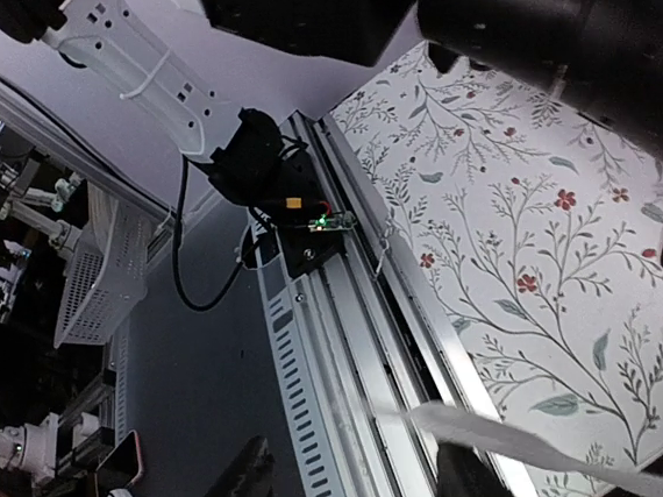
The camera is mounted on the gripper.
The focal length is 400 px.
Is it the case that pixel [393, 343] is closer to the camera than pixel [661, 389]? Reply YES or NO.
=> NO.
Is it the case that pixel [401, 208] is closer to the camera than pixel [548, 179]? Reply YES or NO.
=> NO.
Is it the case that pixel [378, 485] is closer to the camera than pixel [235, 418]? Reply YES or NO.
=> YES.
